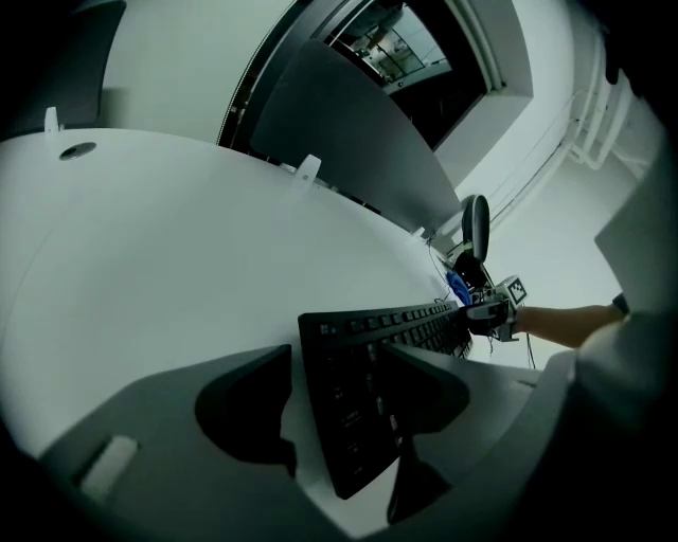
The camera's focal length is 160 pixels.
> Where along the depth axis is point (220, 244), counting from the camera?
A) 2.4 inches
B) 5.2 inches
B
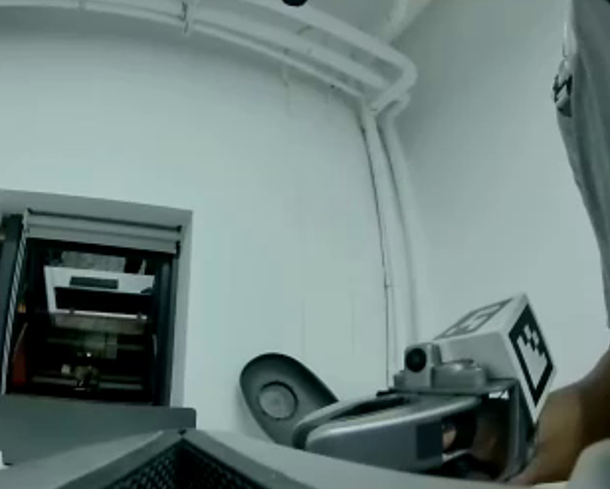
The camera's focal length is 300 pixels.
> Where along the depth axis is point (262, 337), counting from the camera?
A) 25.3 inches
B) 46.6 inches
B
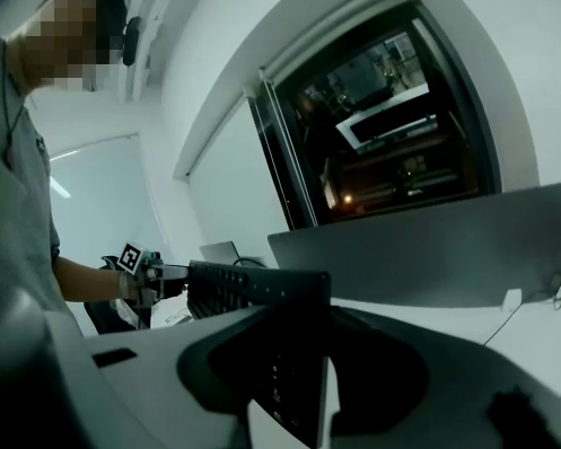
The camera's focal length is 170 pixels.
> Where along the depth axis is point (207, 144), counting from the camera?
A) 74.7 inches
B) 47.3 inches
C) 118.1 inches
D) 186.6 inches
B
